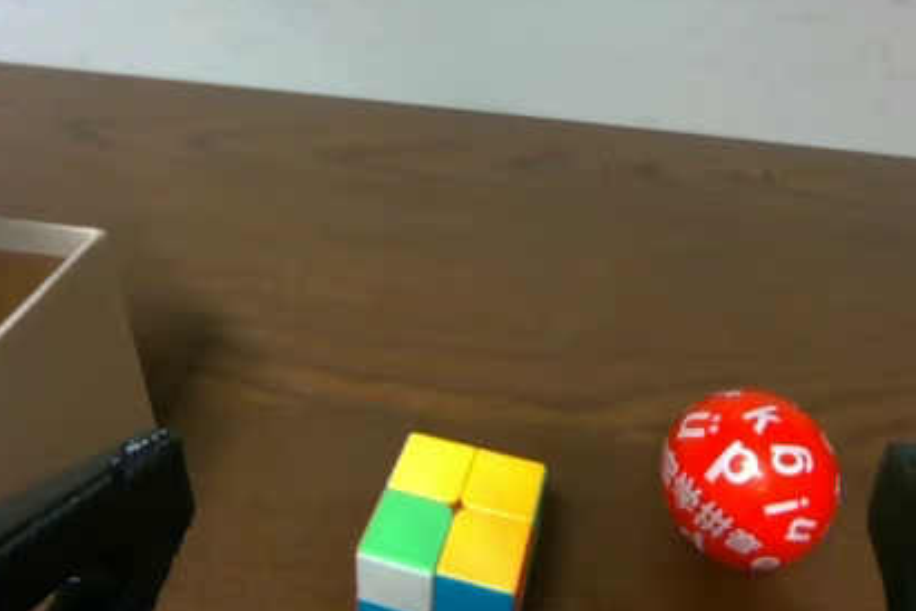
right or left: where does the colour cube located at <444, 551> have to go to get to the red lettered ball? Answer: right
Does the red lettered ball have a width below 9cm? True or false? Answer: true
